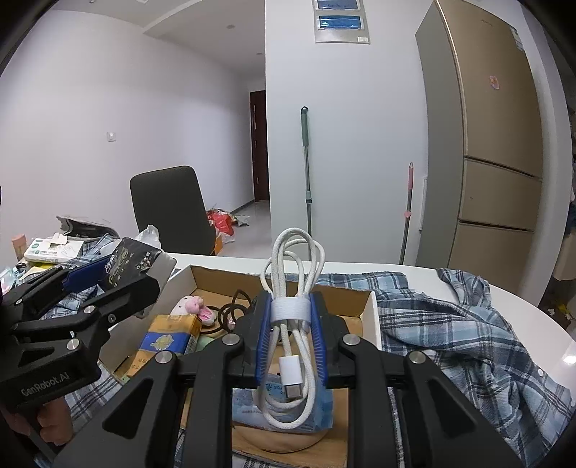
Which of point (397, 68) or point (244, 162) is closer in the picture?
point (397, 68)

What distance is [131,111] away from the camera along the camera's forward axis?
4.414ft

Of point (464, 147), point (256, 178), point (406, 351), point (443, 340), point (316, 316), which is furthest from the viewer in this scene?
point (256, 178)

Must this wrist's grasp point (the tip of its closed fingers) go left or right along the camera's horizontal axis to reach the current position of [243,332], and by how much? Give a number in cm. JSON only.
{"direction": "left", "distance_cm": 1.9}

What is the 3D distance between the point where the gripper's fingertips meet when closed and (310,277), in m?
0.020

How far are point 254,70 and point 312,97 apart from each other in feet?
9.401

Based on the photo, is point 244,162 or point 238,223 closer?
point 238,223

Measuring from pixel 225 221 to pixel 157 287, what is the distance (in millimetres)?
2321

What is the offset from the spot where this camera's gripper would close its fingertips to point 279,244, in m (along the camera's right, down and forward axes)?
(-0.005, -0.034, 0.002)

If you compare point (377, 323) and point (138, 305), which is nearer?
point (138, 305)

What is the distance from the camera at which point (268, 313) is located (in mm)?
101

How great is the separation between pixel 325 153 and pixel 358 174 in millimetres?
221

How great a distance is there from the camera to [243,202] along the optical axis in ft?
12.483

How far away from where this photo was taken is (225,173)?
3.135 m

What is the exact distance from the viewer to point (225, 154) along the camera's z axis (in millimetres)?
3081

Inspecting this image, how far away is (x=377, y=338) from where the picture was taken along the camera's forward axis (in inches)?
6.26

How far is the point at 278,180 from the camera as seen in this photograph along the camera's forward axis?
1303 mm

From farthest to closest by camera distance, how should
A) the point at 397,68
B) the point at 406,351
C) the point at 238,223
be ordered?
the point at 238,223 → the point at 397,68 → the point at 406,351

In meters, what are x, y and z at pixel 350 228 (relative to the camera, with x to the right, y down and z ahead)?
(0.381, -0.072, 1.291)

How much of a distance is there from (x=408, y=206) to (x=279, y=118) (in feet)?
2.839

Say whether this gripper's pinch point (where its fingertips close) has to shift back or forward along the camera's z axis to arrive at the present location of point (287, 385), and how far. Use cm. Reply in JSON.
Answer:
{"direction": "back", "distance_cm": 4.2}

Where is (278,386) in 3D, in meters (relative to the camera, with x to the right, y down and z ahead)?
(-0.006, 0.102, 0.130)

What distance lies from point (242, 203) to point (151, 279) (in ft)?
12.419

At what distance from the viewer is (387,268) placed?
1.172 ft

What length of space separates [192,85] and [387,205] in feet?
8.428

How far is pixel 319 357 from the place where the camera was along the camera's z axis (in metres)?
0.078

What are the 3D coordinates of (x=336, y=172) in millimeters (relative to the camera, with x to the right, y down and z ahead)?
(282, -384, 1200)
